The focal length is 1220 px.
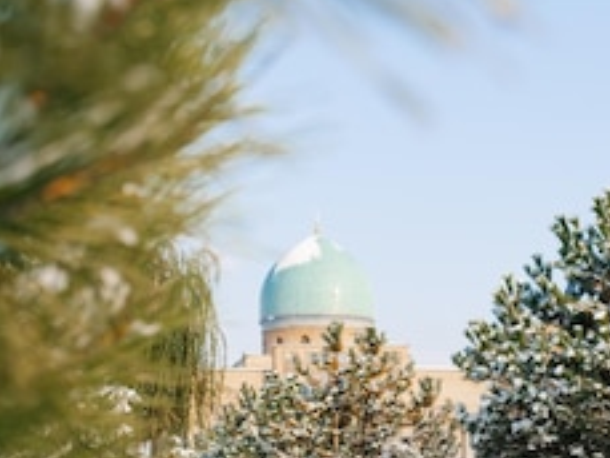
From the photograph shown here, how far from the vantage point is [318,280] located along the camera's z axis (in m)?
54.5

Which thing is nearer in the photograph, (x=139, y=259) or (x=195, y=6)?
(x=195, y=6)

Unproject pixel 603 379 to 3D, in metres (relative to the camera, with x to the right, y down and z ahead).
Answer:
(4.88, 2.46, 19.45)

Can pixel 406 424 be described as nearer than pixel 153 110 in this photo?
No

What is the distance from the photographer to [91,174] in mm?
978

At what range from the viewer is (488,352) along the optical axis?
823 inches

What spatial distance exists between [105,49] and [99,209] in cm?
26

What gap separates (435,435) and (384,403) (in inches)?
410

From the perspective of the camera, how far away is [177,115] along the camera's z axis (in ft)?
3.36

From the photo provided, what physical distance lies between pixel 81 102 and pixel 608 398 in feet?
63.8

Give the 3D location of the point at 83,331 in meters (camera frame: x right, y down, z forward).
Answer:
(-0.23, 0.11, 1.30)

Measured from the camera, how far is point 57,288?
1.22 metres

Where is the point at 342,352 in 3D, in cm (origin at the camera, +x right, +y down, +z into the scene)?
(108, 354, 3459)

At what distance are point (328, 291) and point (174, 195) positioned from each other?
5332 centimetres

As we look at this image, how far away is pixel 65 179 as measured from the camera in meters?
0.96

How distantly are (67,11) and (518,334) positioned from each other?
791 inches

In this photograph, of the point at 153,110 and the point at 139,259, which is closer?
the point at 153,110

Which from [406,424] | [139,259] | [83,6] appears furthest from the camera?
[406,424]

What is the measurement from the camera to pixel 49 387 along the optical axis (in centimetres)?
98

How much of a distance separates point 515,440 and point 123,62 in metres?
20.4

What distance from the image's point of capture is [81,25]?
903 millimetres

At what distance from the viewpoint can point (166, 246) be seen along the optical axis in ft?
4.50

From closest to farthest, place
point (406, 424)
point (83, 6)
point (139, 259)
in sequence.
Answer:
point (83, 6), point (139, 259), point (406, 424)
